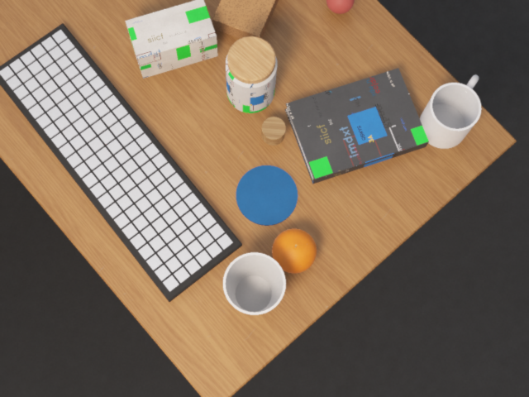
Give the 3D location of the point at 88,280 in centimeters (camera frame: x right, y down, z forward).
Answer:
(-37.3, 17.4, 180.4)

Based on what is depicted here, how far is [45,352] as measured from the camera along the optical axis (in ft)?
5.78

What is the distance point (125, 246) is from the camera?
1.21 metres

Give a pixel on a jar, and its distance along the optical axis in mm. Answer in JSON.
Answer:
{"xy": [250, 74], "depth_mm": 1151}

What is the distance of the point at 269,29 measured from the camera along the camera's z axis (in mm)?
1304

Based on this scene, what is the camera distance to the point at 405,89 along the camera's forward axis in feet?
4.13

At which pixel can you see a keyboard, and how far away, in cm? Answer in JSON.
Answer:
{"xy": [117, 162], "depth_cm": 122.9}

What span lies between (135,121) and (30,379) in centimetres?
75.5

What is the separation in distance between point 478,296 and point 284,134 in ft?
2.55

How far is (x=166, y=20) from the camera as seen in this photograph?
4.020 ft

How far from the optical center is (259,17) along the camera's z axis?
1275 millimetres

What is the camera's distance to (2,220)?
1832 mm

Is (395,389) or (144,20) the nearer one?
(144,20)

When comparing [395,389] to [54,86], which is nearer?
[54,86]

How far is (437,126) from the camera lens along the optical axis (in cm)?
119.7

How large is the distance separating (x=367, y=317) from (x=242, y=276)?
2.208 feet

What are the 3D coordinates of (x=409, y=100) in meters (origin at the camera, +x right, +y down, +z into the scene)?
(0.213, -0.144, 1.255)

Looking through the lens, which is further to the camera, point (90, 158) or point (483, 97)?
point (483, 97)

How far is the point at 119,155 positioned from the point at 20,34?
25.3 centimetres
